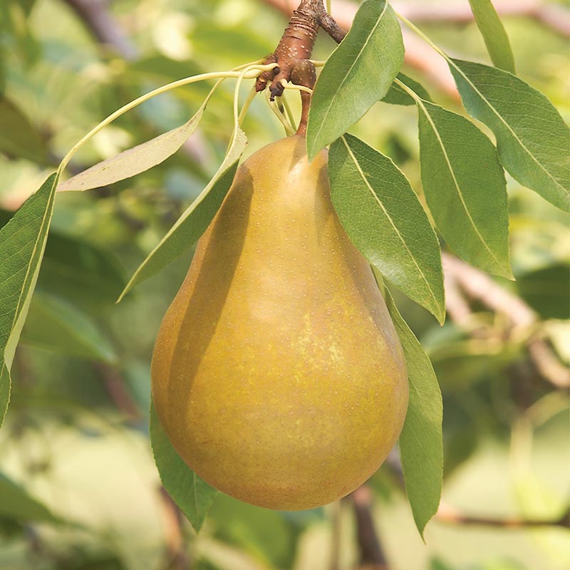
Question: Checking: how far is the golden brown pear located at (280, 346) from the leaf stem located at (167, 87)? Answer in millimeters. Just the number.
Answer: 80

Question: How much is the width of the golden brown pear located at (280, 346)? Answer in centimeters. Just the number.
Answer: 6.5

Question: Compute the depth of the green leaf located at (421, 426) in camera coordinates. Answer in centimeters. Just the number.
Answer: 38.3

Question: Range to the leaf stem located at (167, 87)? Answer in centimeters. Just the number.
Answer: 36.7

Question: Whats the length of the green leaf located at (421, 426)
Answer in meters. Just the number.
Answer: 0.071

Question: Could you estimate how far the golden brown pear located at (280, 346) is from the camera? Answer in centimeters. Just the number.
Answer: 34.9

